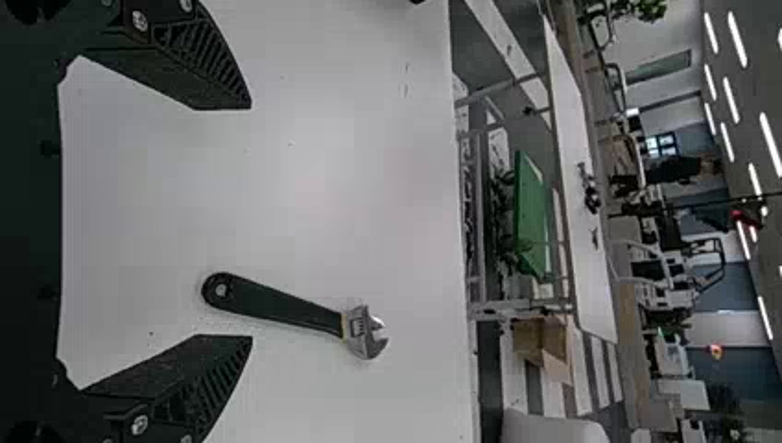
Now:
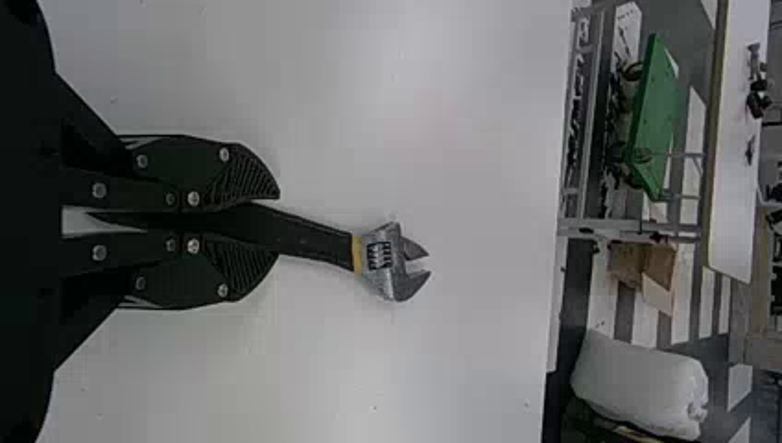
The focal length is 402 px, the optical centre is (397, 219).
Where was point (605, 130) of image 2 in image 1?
[493, 225]
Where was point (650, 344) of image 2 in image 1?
[559, 416]
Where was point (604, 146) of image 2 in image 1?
[494, 239]
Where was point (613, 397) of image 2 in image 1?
out of view
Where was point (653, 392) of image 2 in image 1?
out of view
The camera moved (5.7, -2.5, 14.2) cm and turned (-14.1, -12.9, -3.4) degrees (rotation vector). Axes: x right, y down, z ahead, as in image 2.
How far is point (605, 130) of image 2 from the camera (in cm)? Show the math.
Match in image 1: (493, 225)
Lens distortion: small
With the camera's turn undone = (493, 225) rotated by (14.1, 12.9, 3.4) degrees = (603, 129)
Parallax in x = 603 - 605 = -2 px, too small to triangulate
Depth by eye ≈ 214.6 cm
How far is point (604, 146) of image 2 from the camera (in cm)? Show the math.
Match in image 1: (494, 239)
Lens distortion: small
With the camera's turn undone = (494, 239) rotated by (14.1, 12.9, 3.4) degrees = (602, 145)
Parallax in x = 602 - 604 = -2 px, too small to triangulate
Depth by eye ≈ 213.2 cm
